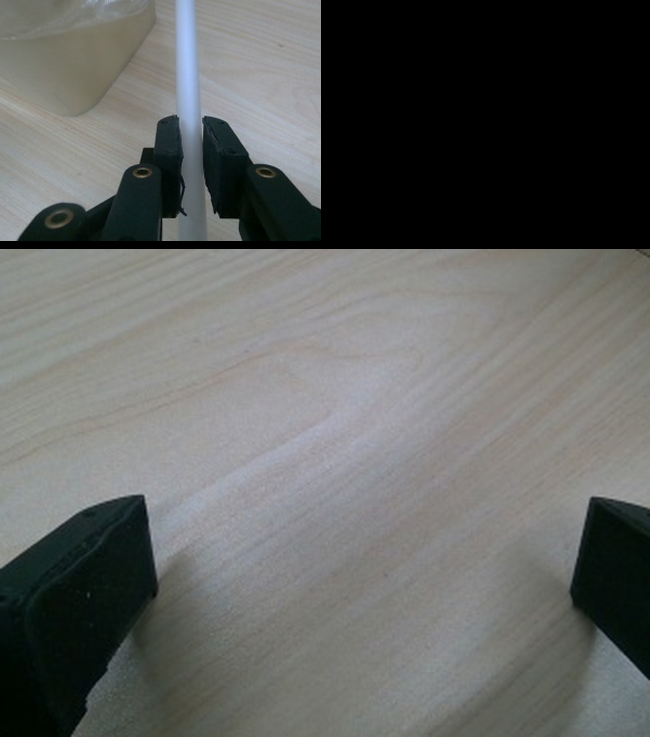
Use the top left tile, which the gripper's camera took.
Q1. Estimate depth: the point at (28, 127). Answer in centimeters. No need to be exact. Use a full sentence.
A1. The estimated depth of the point at (28, 127) from the camera is 19 cm.

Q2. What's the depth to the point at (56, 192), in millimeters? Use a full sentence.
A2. In camera coordinates, the point at (56, 192) has a depth of 164 mm.

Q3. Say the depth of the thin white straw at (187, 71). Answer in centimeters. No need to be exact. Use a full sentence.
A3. The depth of the thin white straw at (187, 71) is 12 cm.

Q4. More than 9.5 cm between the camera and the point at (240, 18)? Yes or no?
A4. yes

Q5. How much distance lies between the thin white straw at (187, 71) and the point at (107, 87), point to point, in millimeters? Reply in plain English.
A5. Straight-line distance, the thin white straw at (187, 71) to the point at (107, 87): 93 mm.

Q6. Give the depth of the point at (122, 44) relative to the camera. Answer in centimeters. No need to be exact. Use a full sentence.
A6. The point at (122, 44) appears at a camera distance of 19 cm.

